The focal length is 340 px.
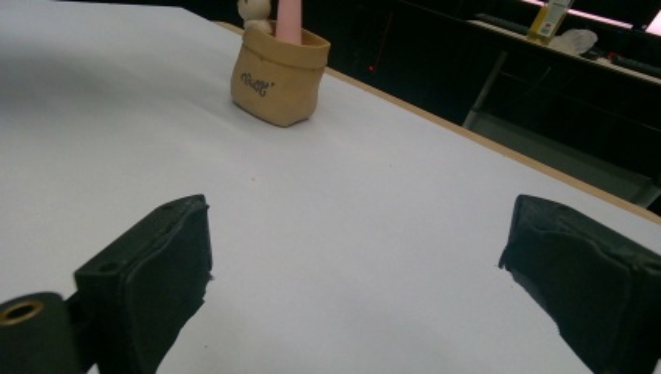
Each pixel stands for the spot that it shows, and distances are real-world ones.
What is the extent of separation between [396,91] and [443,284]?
1729 mm

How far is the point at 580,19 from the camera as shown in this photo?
4.103 ft

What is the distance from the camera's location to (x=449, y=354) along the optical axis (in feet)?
0.537

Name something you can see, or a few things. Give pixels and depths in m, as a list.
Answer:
- pink handle (289,19): 0.294 m
- cup (276,78): 0.293 m

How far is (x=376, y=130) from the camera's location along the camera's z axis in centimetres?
37.0

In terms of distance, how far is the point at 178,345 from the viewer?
0.450 feet

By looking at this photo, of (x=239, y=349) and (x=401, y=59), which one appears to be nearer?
(x=239, y=349)

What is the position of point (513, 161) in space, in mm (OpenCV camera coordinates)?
(215, -30, 394)

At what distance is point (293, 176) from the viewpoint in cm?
25.7

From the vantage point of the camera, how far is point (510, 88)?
1.501 m

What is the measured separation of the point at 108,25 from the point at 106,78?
183mm

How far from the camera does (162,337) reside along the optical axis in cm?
6.6

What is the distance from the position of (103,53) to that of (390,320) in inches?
15.47

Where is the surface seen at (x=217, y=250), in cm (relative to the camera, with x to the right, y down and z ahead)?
(-6.0, 3.4, 18.2)

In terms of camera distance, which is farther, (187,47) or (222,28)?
(222,28)

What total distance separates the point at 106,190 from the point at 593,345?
0.227 meters

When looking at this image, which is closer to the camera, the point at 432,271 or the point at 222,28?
the point at 432,271

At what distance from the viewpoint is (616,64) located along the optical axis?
114.7cm
